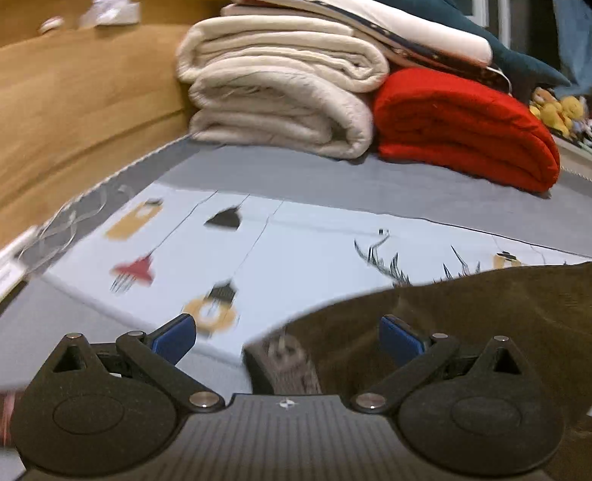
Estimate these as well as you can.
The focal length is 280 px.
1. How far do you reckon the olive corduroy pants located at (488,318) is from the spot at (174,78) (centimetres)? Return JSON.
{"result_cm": 93.5}
